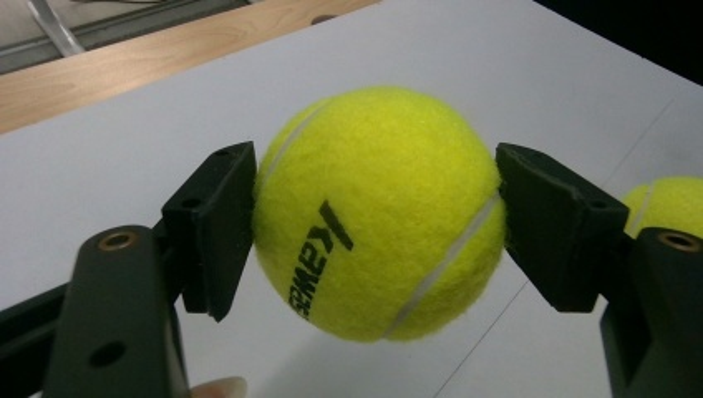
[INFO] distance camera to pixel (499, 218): 7.4 centimeters
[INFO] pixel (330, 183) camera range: 6.3 centimeters
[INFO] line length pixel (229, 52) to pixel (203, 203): 34.4 centimeters
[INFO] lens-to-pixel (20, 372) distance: 6.1 centimeters
